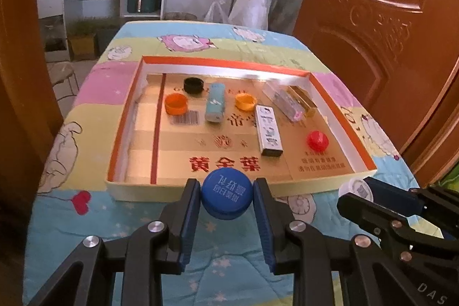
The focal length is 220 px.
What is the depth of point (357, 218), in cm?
12.1
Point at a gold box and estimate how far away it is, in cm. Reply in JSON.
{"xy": [303, 98], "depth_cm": 33.0}
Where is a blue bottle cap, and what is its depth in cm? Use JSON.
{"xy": [226, 194], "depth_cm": 11.3}
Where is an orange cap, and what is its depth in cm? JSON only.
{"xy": [176, 104], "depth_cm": 27.2}
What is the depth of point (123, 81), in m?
0.308
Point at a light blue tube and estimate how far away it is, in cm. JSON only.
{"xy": [214, 107], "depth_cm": 27.0}
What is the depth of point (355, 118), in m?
0.367
